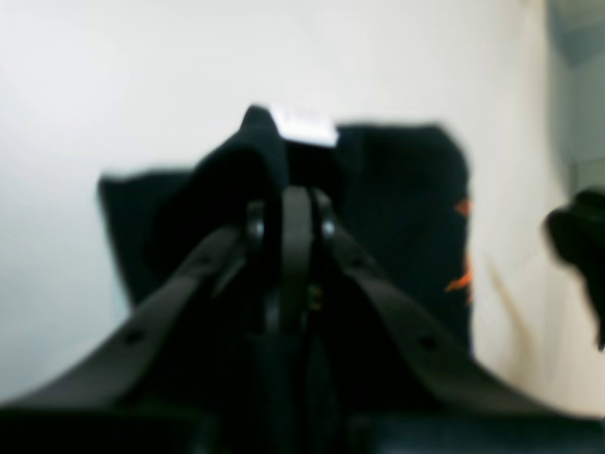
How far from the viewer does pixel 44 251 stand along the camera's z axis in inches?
5.21

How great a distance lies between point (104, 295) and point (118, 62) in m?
0.109

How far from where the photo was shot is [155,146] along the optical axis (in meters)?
0.165

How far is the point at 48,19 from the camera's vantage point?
141 mm

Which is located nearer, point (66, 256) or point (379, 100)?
point (66, 256)

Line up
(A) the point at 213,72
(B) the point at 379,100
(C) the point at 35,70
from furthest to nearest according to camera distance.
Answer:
(B) the point at 379,100
(A) the point at 213,72
(C) the point at 35,70

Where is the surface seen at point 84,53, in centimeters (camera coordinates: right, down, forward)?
(-9.9, -7.8, 14.9)

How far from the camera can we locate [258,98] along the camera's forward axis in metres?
0.207

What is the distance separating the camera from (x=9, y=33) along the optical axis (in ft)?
0.434

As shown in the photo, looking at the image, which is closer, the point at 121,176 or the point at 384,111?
the point at 121,176

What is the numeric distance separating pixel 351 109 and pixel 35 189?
0.208 metres

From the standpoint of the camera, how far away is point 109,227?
14.8 centimetres

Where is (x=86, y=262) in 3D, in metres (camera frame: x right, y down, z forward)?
(-0.093, 0.015, 0.141)

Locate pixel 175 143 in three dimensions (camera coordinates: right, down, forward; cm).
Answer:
(-6.5, -4.3, 17.2)

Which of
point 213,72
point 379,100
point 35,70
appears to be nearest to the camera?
point 35,70

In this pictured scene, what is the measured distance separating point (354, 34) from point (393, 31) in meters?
0.054

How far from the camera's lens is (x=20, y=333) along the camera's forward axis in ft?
0.411

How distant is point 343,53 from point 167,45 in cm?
13.6

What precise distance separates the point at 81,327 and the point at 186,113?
0.375 ft

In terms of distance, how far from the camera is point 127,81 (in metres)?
0.160

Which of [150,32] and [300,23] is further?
[300,23]

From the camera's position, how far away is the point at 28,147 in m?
0.133

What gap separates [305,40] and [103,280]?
0.648 ft
